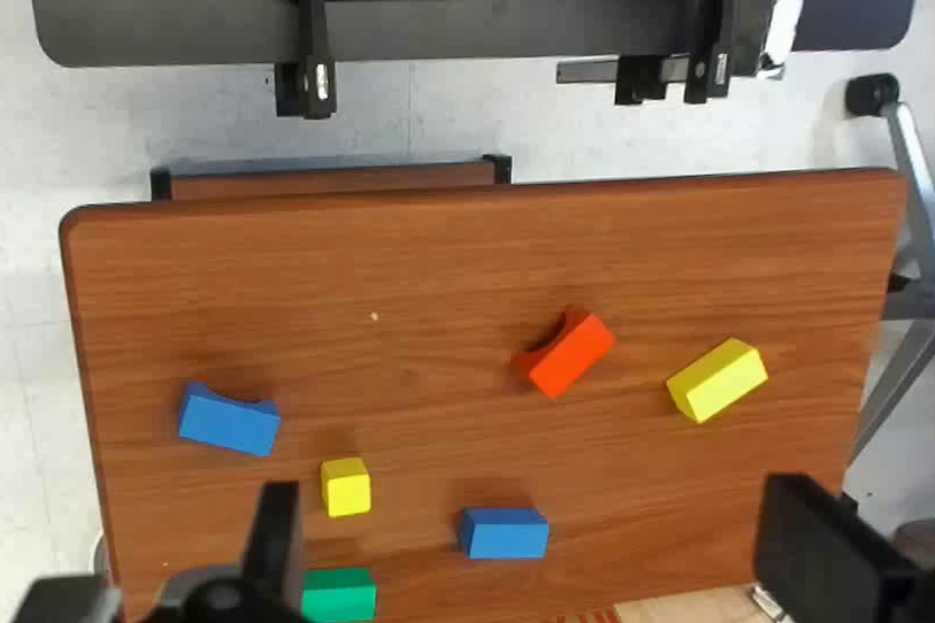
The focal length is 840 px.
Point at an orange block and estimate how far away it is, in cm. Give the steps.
Location: (567, 351)
Endpoints: (529, 384), (600, 318)
Span in the image = sqrt((600 - 529)**2 + (384 - 318)**2) = 97 px
Real span ~ 6.7 cm
Distance = focal length * real span / span in the image = 840 * 6.7 / 97 = 58.0 cm
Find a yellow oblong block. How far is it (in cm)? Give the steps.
Location: (719, 381)
Endpoints: (679, 406), (759, 352)
Span in the image = sqrt((759 - 679)**2 + (406 - 352)**2) = 97 px
Real span ~ 7.0 cm
Distance = focal length * real span / span in the image = 840 * 7.0 / 97 = 60.6 cm
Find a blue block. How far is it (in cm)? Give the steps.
Location: (503, 536)
Endpoints: (458, 533), (549, 533)
Span in the image = 549 - 458 = 91 px
Real span ~ 7.0 cm
Distance = focal length * real span / span in the image = 840 * 7.0 / 91 = 64.6 cm
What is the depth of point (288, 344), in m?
0.556
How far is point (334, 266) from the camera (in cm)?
54.9
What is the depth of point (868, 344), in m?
0.685
